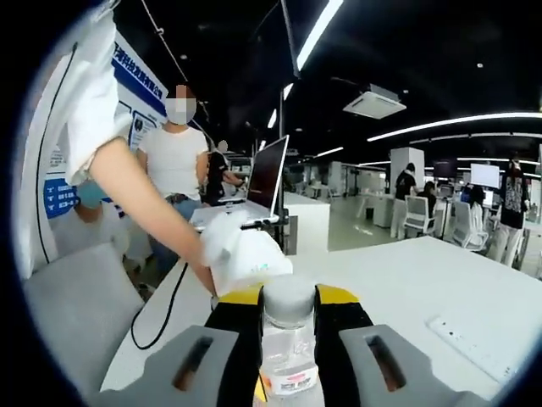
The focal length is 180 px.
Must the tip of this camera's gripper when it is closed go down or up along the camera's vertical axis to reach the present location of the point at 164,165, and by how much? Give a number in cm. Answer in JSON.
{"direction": "up", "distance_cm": 28.3}

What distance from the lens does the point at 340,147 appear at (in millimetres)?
5005

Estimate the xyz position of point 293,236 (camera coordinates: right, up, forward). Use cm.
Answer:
(9.6, -31.8, 201.7)

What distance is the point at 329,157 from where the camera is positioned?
5.099 metres

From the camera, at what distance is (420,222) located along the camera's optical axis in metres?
2.183

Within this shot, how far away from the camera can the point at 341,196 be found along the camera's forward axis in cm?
505.4

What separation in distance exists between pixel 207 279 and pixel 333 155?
540.3 centimetres

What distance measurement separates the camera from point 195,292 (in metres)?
0.351

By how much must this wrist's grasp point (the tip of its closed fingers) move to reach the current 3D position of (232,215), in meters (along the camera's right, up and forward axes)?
(-0.055, 0.049, 0.015)

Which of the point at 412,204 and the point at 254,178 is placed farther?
the point at 412,204

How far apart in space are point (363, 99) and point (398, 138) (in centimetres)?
282.7

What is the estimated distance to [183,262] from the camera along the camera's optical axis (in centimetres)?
50.1

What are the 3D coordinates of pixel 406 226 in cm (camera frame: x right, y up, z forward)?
(199.2, -30.5, 242.2)

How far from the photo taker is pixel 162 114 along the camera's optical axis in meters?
1.952

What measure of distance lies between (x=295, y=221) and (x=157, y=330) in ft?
5.946

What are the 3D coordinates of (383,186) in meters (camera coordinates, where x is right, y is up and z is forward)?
(2.805, 0.606, 4.539)

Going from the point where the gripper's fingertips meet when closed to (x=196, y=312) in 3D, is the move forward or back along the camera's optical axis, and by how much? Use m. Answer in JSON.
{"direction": "forward", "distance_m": 0.157}

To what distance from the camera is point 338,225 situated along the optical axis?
3.909 metres

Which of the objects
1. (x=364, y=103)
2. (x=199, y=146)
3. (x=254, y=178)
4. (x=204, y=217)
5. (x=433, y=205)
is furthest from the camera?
(x=364, y=103)

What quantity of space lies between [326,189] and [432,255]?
15.264 ft

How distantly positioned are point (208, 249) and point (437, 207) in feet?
11.883

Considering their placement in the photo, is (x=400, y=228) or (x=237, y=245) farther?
(x=400, y=228)

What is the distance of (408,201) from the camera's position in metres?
2.368

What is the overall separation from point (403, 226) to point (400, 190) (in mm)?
659

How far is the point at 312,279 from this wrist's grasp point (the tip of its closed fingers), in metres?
0.355

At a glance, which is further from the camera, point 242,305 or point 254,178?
point 254,178

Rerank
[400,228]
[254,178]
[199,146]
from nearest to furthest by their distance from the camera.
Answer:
[254,178]
[199,146]
[400,228]
